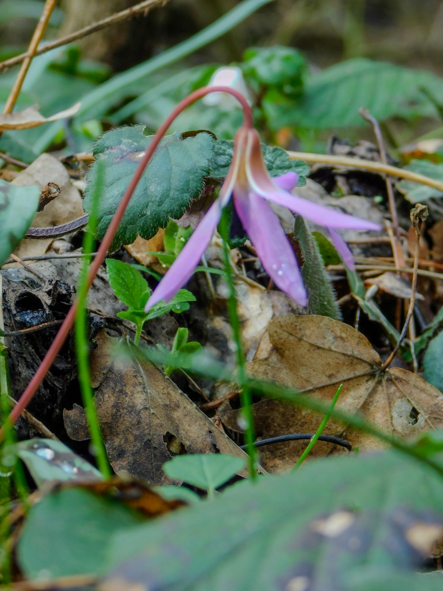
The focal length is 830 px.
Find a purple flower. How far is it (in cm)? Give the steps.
Location: (258, 222)
Opposite edges: (147, 303), (372, 222)
Apparent size = √((372 − 147)² + (303 − 222)²) = 239 px
True size ≈ 5.2 cm
Distance from the camera = focal length × true size ÷ apparent size = 830 × 5.2 ÷ 239 = 18.1 cm
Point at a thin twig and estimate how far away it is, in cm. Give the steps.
Location: (416, 221)
Opposite edges: (384, 371), (423, 205)
Apparent size = √((423 − 384)² + (371 − 205)²) = 171 px
True size ≈ 4.9 cm
Distance from the camera = focal length × true size ÷ apparent size = 830 × 4.9 ÷ 171 = 23.8 cm
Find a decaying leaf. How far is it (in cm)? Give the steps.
Location: (143, 415)
Opposite edges: (91, 371), (242, 472)
Apparent size = √((242 − 91)² + (472 − 371)²) = 182 px
True size ≈ 4.6 cm
Distance from the camera = focal length × true size ÷ apparent size = 830 × 4.6 ÷ 182 = 21.0 cm
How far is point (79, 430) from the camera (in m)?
0.20
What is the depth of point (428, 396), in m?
0.22
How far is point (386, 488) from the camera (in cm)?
13.9
